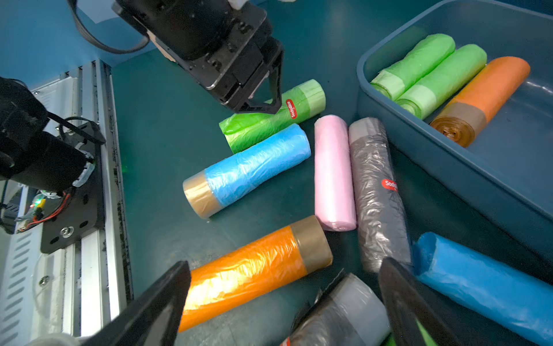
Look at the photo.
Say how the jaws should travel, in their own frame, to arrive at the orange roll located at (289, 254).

It's 7 millimeters right, 59 millimeters down and 63 millimeters forward.

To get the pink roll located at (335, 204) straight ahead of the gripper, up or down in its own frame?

For pointing at the pink roll located at (335, 204), the required vertical shift in gripper coordinates is down.

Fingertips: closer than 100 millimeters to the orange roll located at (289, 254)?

yes

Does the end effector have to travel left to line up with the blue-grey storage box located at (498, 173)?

no

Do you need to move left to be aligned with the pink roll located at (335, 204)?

no

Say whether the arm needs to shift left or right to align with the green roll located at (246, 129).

From what I can see, left.

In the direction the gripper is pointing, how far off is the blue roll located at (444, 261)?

Looks like 49 millimeters.

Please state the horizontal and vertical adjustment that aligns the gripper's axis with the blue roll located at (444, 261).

The alignment correction needed for the blue roll located at (444, 261) in gripper coordinates is 133 millimeters right and 49 millimeters down.

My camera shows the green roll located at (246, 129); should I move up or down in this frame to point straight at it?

I'd say up.

